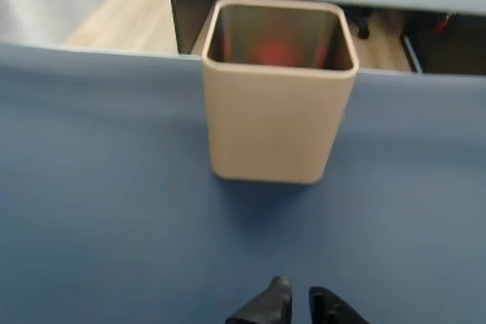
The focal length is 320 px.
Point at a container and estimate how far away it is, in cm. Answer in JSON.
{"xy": [287, 106], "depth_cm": 17.3}
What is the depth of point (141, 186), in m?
0.22
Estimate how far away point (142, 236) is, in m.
0.20
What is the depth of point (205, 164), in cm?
23.0
